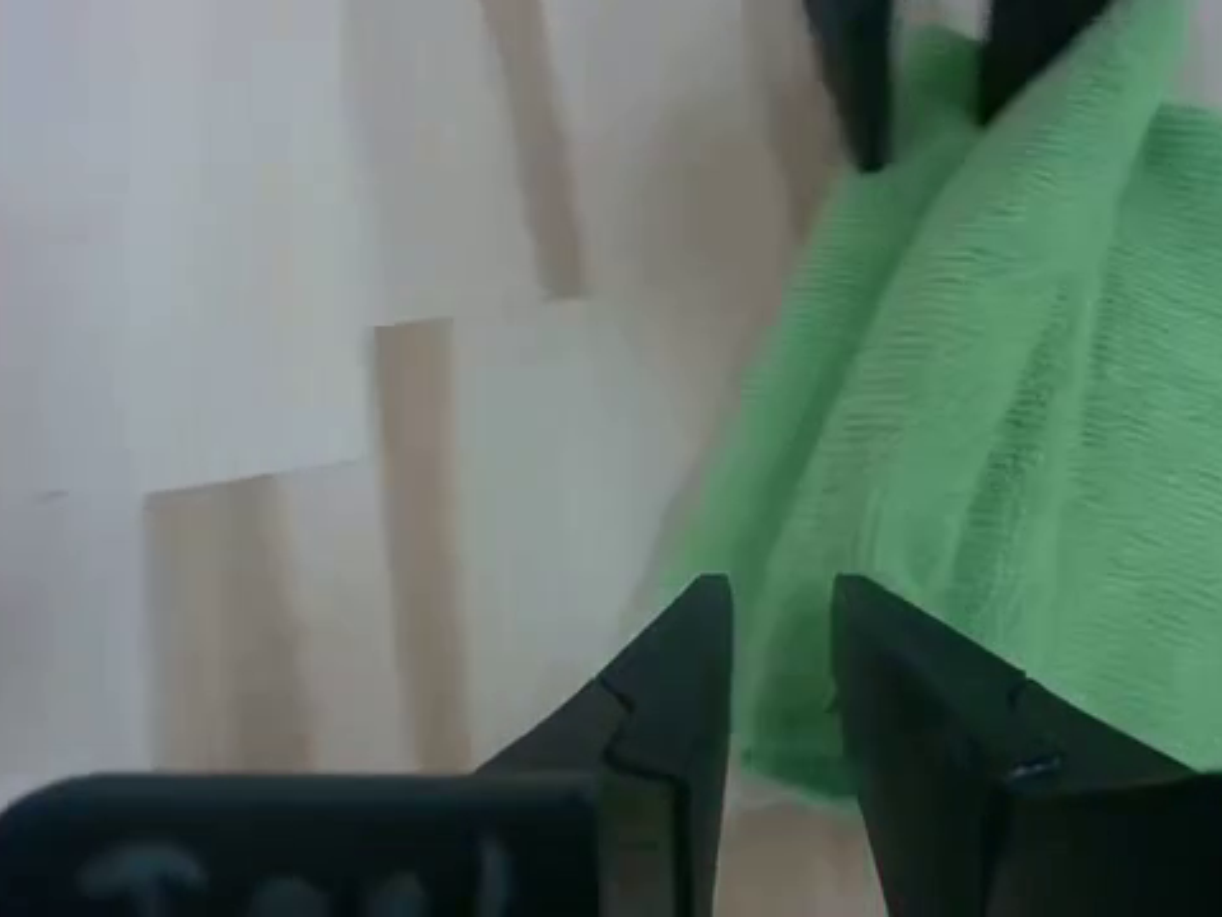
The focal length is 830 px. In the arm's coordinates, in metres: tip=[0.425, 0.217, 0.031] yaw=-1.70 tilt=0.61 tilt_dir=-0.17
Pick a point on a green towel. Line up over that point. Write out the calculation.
Green towel: at (1126, 411)
Going straight down, the gripper lands at: (753, 621)
Error right in the image ≈ 0.074 m
Error up in the image ≈ 0.041 m
Image right, in the arm's axes = (cos(yaw), sin(yaw)) = (cos(-1.70), sin(-1.70)) = (-0.129, -0.992)
Image up, in the arm's axes = (-sin(yaw), cos(yaw)) = (0.992, -0.129)
Move = error right × image right + error up × image up = 0.074 × (-0.129, -0.992) + 0.041 × (0.992, -0.129) = (0.031, -0.079) m
Target = tip + move = (0.425, 0.217) + (0.031, -0.079) = (0.456, 0.138) m
Length of the move = √(0.031² + (-0.079)²) = 0.085 m
Lined up before moving (within 0.02 m)? 0.085 ≥ 0.02, so no
